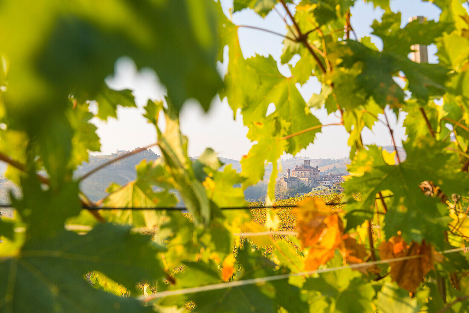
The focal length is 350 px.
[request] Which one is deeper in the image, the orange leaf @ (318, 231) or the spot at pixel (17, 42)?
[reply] The orange leaf @ (318, 231)
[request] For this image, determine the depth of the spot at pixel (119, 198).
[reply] 15.6 in
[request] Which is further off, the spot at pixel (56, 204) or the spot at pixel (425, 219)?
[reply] The spot at pixel (425, 219)
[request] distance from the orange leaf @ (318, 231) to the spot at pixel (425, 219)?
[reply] 4.9 in
